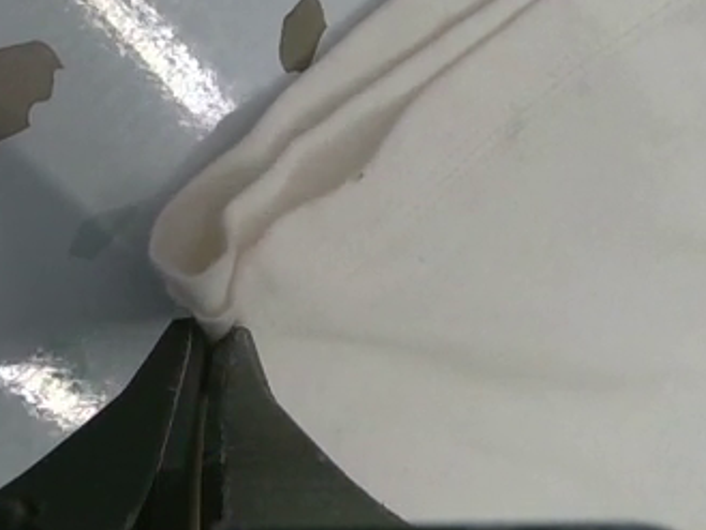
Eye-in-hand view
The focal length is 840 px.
distance from camera to the spot at pixel (655,337):
217 millimetres.
measured distance the spot at pixel (655,337) to the spot at pixel (295,430):
145 millimetres.
closer to camera (the spot at pixel (295,430) vs the spot at pixel (488,97)):
The spot at pixel (295,430).
